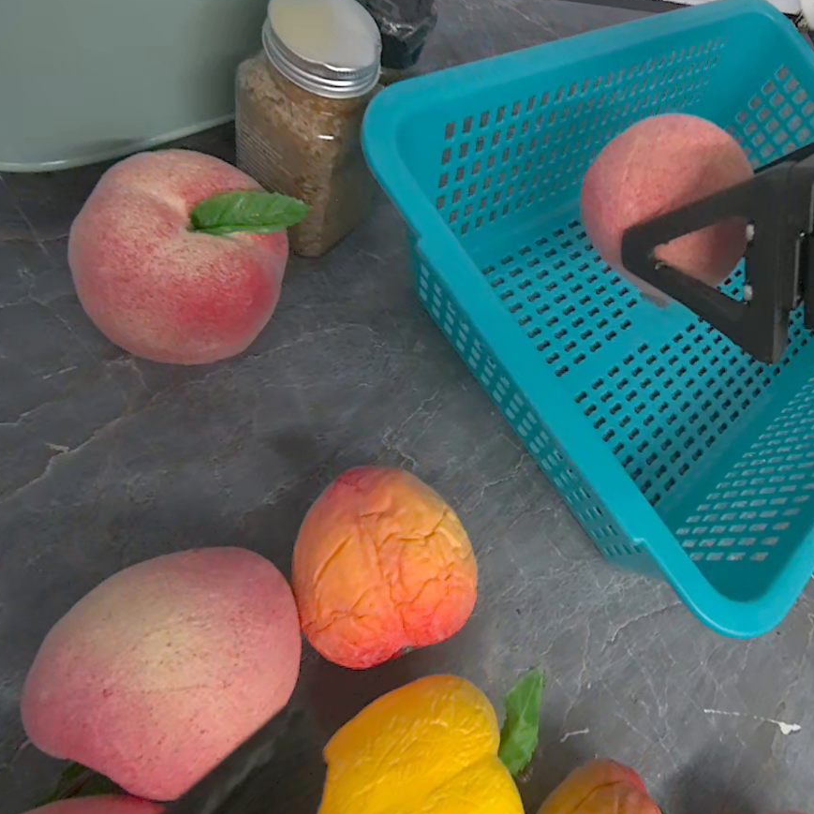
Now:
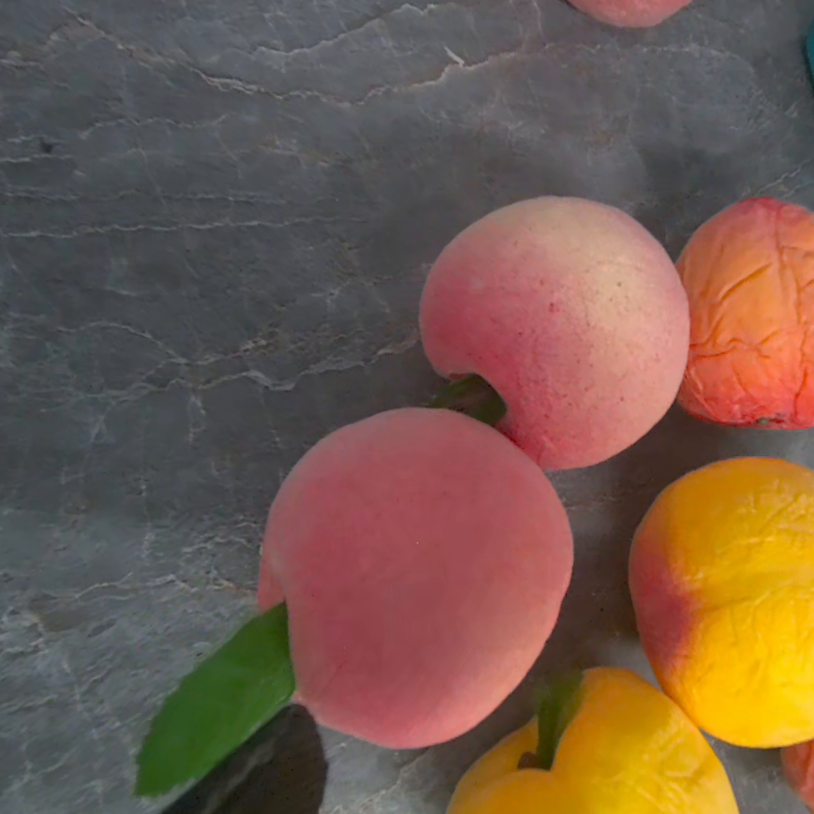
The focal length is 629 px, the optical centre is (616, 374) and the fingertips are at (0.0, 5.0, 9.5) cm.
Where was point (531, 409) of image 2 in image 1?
[119, 777]
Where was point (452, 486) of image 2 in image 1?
out of view
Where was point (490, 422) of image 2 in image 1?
[101, 792]
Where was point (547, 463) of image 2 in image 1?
[163, 800]
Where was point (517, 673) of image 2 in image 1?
out of view
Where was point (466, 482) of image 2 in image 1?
out of view
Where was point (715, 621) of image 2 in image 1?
out of view
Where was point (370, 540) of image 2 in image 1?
out of view
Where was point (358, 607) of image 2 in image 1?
out of view
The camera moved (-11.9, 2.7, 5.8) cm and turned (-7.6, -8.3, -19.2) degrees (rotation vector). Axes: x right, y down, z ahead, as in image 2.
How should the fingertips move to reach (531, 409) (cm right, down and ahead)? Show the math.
Same point in image 1: (119, 777)
Lens distortion: small
Without the rotation = (119, 777) rotated by (7.6, 8.3, 19.2) degrees = (199, 497)
Shift in x = 199 − 531 = -332 px
Pixels from centre = 199 − 616 = -417 px
Depth = (focal length × move right − pixels from centre × move ahead) / shift = (629 × (-11.9) − (-417) × 5.8) / (-332) = (-7485.1 − (-2418.6)) / (-332) = -5066.5 / (-332) = 15.3 cm
Right of the camera = (x − centre x) × depth / focal length = (531 − 616) × 15.3 / 629 = -2.1 cm
Down from the camera = (y − centre y) × depth / focal length = (409 − 374) × 15.3 / 629 = 0.9 cm
Offset = (right, down, depth) − fingertips = (-2.1, 0.9, 15.3) − (0.0, 5.0, 9.5) = (-2.1, -4.1, 5.8) cm
Between the fingers? no
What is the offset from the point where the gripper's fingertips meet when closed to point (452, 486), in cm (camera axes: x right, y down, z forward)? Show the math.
Same point in image 1: out of view, so can't triangulate
Estimated depth ≈ 13.5 cm
Right of the camera = (x − centre x) × depth / focal length = (452 − 616) × 13.5 / 629 = -3.5 cm
Down from the camera = (y − centre y) × depth / focal length = (486 − 374) × 13.5 / 629 = 2.4 cm
Offset = (right, down, depth) − fingertips = (-3.5, 2.4, 13.5) − (0.0, 5.0, 9.5) = (-3.5, -2.6, 4.0) cm
Between the fingers? no
